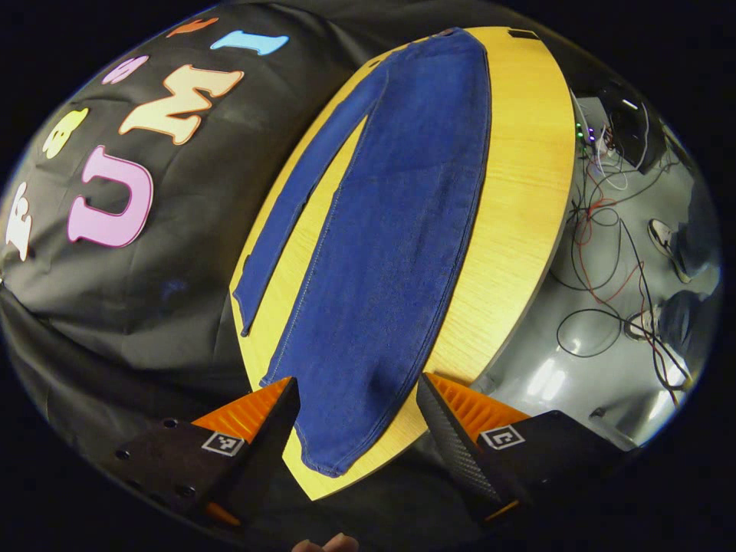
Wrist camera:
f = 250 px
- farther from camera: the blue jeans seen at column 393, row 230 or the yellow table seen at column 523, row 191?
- the blue jeans
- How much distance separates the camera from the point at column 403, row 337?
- 16.1 cm
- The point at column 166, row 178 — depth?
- 46.2 cm
